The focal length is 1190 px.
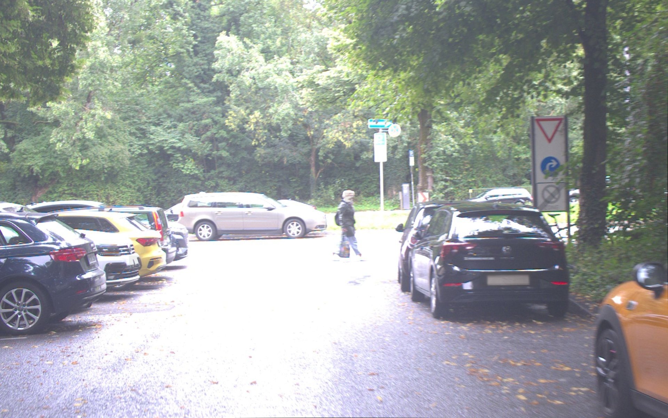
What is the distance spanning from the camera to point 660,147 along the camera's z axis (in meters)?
13.8

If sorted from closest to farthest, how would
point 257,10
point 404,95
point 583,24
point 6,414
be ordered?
point 6,414
point 583,24
point 404,95
point 257,10

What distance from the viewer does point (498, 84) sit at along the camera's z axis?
2666cm

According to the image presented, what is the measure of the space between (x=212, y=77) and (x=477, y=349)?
221 ft

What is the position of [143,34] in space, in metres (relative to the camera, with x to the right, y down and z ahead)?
(-11.49, -10.33, 72.92)

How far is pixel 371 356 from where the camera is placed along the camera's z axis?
36.7 feet

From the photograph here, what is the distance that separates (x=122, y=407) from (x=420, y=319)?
22.6ft

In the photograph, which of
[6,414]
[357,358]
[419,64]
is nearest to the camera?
[6,414]

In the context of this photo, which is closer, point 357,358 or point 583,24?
point 357,358

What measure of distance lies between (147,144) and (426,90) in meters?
52.4

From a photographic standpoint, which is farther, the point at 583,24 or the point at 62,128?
the point at 62,128

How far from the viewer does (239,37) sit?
6947 centimetres

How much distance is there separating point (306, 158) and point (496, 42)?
55484 mm

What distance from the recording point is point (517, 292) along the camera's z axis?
14.5 meters

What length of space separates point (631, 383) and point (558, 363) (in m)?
3.37

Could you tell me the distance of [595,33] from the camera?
68.4 ft

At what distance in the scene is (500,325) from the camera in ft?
47.2

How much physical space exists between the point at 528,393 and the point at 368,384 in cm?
133

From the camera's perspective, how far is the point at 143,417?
8.03 meters

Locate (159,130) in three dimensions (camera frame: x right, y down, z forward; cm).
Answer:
(-1093, -471, 7565)

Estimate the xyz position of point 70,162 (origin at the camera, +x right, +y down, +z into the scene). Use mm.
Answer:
(-15681, -2531, 71499)

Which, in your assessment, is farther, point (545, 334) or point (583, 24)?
point (583, 24)

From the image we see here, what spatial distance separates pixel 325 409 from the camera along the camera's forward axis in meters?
8.39
